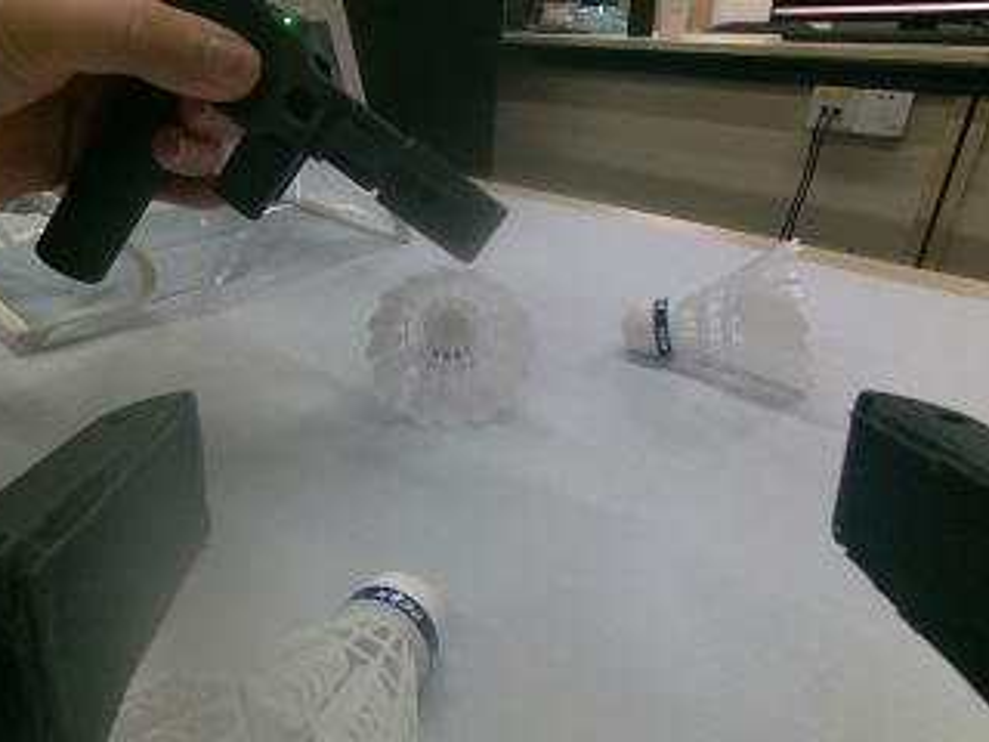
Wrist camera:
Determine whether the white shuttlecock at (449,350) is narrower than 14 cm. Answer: Yep.
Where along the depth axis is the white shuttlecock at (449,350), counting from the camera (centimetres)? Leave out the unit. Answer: 26.8
